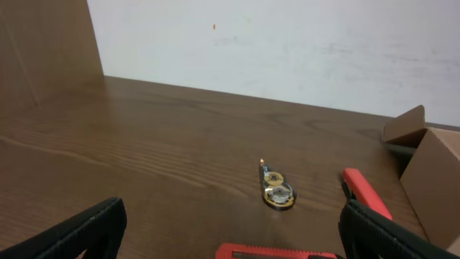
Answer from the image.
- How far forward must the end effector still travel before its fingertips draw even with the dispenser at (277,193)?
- 0.177 m
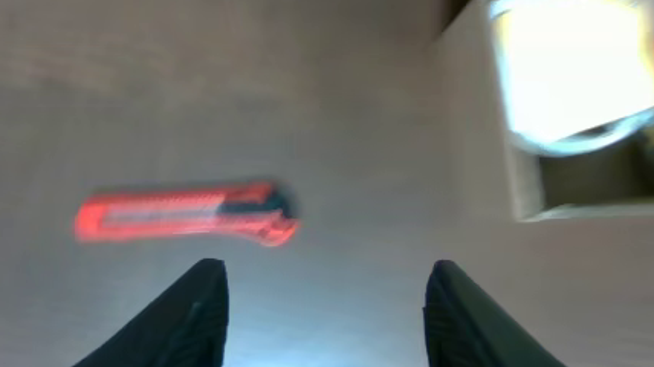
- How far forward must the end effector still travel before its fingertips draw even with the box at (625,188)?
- 0.237 m
